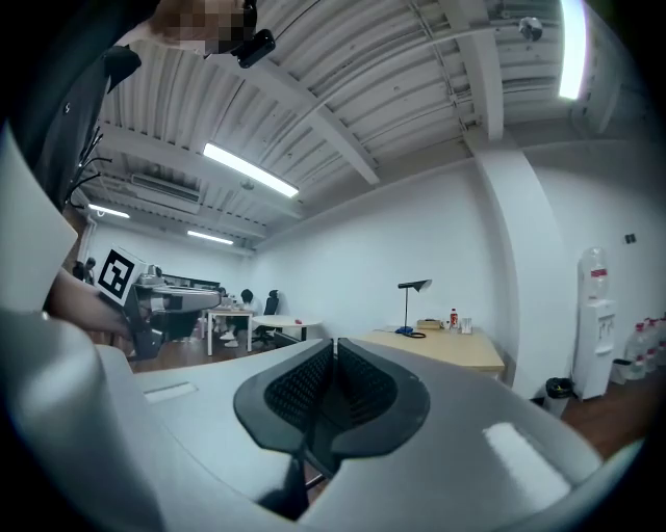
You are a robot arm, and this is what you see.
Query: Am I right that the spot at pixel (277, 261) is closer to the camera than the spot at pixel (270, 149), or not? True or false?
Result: false
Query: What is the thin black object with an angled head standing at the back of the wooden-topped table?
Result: It is a desk lamp.
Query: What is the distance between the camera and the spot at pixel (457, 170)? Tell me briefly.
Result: Its depth is about 1.53 m.
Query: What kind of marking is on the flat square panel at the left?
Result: A black and white square marker
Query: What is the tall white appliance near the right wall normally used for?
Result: It is used for dispensing drinking water.
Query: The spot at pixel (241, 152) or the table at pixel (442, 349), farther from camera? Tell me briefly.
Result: Looks like the spot at pixel (241, 152).
